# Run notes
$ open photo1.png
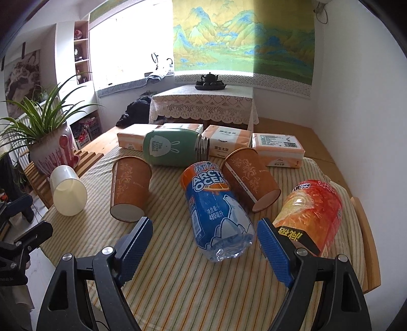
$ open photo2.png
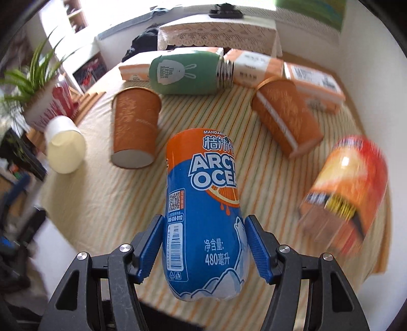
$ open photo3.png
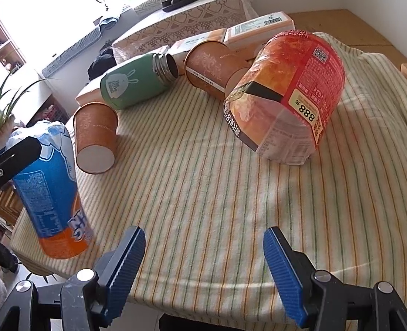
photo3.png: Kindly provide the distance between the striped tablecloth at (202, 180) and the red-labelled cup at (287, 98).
~114 millimetres.
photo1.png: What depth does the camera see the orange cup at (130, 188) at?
~198 millimetres.
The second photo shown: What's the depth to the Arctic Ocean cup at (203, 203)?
~98 millimetres.
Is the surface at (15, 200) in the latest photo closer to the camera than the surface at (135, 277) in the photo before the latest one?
No.
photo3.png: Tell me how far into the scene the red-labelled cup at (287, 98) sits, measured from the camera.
~133 millimetres.
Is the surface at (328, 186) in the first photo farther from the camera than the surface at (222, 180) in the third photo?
No.
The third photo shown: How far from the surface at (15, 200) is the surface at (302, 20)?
~1678 millimetres.
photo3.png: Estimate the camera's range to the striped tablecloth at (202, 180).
~216 millimetres.
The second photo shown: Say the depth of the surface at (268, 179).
~170 millimetres.
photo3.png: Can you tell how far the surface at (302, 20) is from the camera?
~1149 millimetres.
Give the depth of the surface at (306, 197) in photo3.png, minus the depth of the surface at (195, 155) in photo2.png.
46 millimetres.
